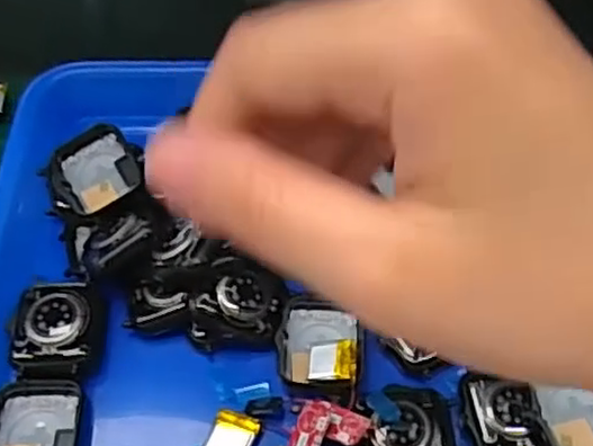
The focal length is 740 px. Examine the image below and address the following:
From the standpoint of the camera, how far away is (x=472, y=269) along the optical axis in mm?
123

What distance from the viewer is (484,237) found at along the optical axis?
0.399 ft

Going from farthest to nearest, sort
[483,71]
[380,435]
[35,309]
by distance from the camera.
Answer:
[35,309], [380,435], [483,71]

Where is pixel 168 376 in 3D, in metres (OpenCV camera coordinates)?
(-0.055, 0.066, 0.320)

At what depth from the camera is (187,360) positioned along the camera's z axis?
1.055 feet

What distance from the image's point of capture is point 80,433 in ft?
0.963

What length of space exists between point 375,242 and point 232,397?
200mm

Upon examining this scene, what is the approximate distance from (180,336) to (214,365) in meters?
0.020

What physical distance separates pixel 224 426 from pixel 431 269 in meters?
0.195

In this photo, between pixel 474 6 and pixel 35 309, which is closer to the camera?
pixel 474 6

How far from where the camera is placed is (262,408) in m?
0.301

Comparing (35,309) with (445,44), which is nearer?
(445,44)

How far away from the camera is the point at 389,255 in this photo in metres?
0.128

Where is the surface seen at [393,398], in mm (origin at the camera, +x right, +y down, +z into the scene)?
(40, 72, 301)

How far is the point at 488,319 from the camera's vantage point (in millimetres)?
126

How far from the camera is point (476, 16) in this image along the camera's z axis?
0.122 meters

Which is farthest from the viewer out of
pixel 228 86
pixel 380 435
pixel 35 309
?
pixel 35 309

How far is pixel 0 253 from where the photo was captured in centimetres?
33.1

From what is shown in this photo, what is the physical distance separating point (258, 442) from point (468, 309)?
7.55 inches

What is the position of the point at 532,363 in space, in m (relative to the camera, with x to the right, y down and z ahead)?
(0.042, 0.025, 0.129)

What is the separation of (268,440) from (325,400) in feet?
0.092

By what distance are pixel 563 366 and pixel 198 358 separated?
216 millimetres
